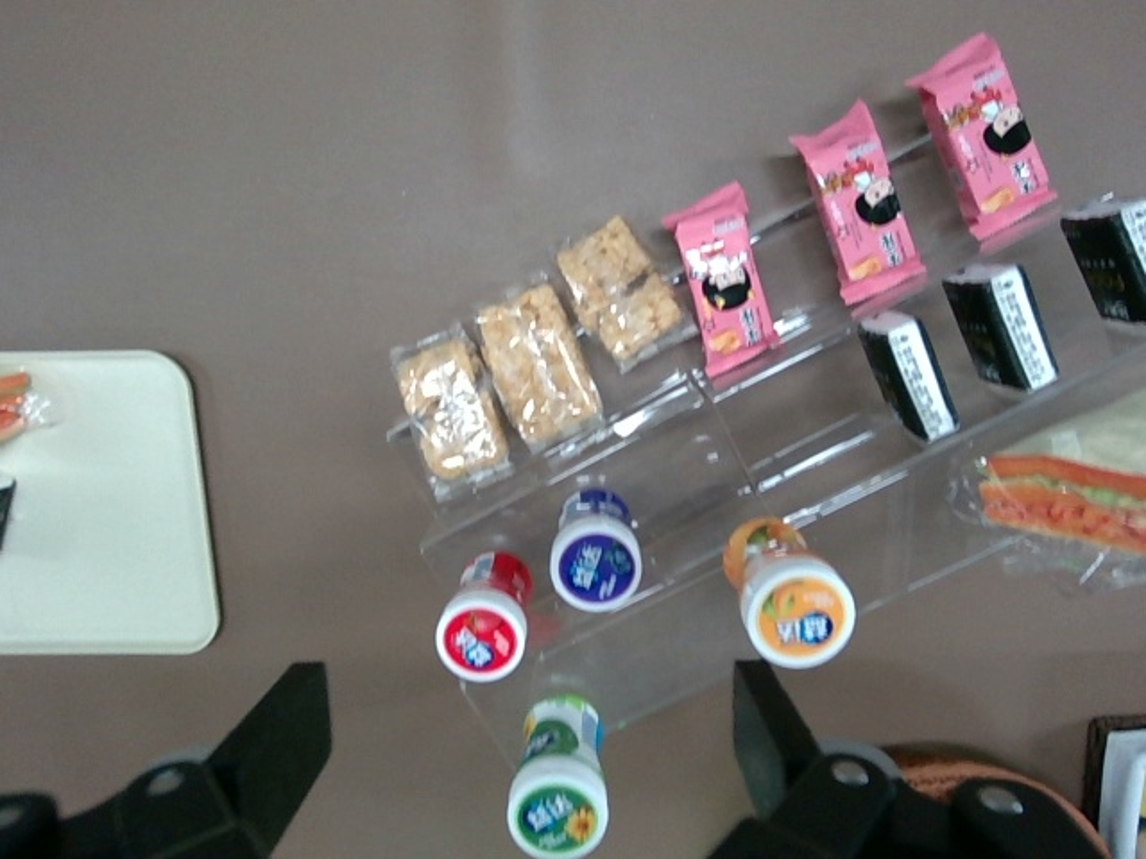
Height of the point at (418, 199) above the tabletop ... 0.0 cm
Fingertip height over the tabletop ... 41.4 cm
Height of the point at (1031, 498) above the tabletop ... 18.2 cm
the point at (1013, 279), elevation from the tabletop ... 14.2 cm
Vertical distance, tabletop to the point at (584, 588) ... 16.9 cm
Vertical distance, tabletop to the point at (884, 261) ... 6.0 cm
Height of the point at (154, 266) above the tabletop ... 0.0 cm
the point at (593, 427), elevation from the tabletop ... 4.8 cm
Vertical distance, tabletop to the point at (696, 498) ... 1.5 cm
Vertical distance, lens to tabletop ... 55.5 cm
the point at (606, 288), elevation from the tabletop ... 4.1 cm
